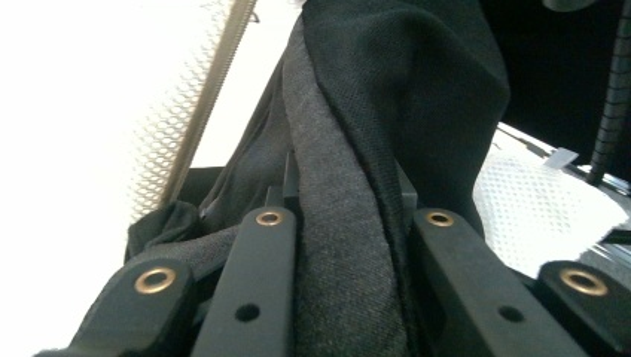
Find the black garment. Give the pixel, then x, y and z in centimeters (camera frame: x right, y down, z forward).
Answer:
(402, 89), at (2.8, -2.9, 10.4)

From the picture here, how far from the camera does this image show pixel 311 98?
95mm

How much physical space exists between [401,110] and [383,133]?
27 mm

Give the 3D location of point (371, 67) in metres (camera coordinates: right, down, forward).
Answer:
(0.016, -0.033, 0.095)

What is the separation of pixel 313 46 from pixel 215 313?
8.3 cm

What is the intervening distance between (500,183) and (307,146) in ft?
0.624

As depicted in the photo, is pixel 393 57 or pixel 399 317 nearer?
pixel 399 317

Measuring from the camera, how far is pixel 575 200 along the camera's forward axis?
210mm

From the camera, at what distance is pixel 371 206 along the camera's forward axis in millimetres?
76

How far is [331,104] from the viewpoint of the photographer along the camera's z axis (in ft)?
0.299

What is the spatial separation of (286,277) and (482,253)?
4.0 centimetres

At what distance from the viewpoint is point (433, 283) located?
0.064 metres

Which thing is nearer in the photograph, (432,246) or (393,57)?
(432,246)

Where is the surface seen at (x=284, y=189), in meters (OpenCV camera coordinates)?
(-0.008, 0.003, 0.088)

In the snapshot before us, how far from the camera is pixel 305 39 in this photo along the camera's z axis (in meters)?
0.106

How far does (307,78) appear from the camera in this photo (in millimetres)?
99

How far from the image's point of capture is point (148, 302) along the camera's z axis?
0.173ft
